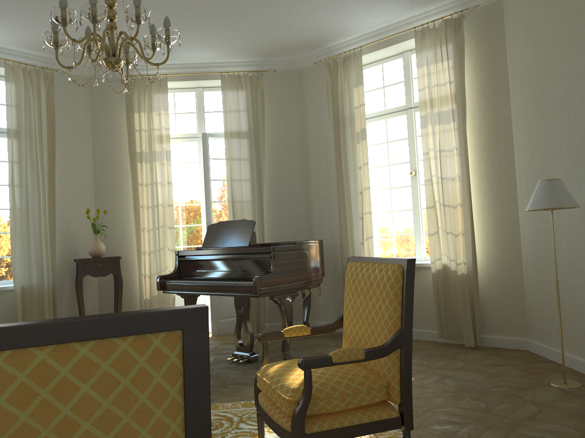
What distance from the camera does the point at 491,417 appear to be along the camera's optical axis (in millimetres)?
3228

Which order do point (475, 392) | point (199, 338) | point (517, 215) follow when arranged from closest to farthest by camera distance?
point (199, 338)
point (475, 392)
point (517, 215)

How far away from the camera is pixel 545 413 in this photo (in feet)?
10.6

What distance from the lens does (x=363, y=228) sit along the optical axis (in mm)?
5879

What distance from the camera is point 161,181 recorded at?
6527mm

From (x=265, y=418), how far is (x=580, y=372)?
9.73ft

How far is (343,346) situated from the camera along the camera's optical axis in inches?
111

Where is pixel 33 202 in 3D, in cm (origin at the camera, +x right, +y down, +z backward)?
(-300, -20, -588)

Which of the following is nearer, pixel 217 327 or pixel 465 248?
pixel 465 248

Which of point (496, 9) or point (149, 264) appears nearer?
point (496, 9)

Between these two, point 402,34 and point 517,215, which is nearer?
point 517,215

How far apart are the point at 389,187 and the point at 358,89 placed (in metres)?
1.25

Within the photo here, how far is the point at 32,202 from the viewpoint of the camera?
5876 mm

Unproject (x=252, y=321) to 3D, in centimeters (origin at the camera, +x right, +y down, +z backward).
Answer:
(-51, 132, -648)

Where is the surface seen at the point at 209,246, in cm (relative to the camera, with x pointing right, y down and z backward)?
(-85, 28, -519)

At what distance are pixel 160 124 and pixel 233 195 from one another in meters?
1.34

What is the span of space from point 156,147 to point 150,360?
5.87m

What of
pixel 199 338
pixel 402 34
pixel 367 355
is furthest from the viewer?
pixel 402 34

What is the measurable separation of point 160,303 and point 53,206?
69.2 inches

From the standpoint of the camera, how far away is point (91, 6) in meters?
2.47

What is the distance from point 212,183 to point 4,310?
2.86 meters

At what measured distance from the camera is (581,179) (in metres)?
3.99

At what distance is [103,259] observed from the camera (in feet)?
20.2
